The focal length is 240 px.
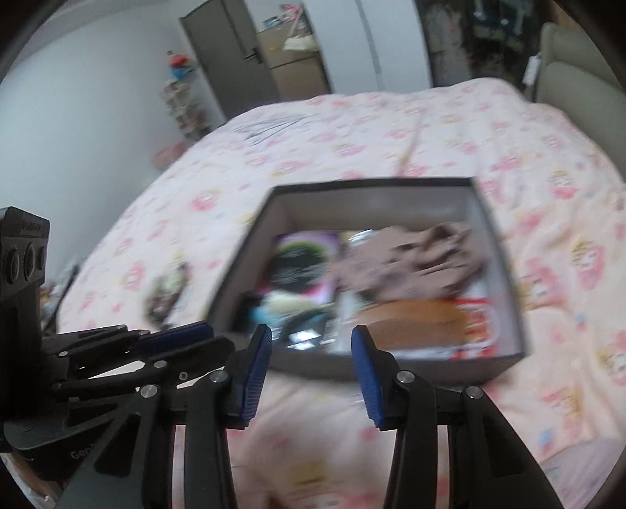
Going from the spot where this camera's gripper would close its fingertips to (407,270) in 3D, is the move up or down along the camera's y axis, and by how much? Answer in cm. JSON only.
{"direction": "up", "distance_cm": 3.3}

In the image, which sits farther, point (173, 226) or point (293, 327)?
point (173, 226)

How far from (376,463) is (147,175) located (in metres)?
2.500

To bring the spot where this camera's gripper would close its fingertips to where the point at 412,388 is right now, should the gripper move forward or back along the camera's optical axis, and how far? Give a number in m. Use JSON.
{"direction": "back", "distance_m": 0.061}

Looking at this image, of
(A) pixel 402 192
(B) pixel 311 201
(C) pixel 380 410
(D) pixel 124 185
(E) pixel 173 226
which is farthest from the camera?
(D) pixel 124 185

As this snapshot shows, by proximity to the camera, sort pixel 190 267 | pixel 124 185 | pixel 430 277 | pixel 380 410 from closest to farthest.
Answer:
pixel 380 410, pixel 430 277, pixel 190 267, pixel 124 185

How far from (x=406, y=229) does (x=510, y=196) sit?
0.248 m

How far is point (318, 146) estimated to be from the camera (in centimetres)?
63.1

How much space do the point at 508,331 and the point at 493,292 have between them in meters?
0.058

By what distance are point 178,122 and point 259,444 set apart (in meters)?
2.714

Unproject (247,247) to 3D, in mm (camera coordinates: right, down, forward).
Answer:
(-78, -25, 297)

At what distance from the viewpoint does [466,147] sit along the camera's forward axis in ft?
1.495

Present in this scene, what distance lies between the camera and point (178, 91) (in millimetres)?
1670

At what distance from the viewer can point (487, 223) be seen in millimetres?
217

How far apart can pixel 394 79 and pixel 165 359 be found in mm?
1964

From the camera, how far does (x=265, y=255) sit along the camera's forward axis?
343mm

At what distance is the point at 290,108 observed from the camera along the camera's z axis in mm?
989

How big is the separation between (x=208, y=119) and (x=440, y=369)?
293.9 centimetres

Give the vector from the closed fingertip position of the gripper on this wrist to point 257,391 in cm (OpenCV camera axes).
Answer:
(-2.1, 1.1, -4.6)

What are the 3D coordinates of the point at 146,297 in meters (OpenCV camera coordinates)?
(-0.348, 0.065, 0.429)

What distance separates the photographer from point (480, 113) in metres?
0.522

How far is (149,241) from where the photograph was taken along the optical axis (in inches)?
21.52

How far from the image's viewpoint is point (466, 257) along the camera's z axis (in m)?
0.234

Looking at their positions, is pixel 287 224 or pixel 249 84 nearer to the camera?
pixel 287 224

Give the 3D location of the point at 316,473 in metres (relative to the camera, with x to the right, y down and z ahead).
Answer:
(0.007, 0.206, 0.176)

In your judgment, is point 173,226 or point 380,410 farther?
point 173,226

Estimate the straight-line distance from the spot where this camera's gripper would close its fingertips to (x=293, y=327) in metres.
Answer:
0.135
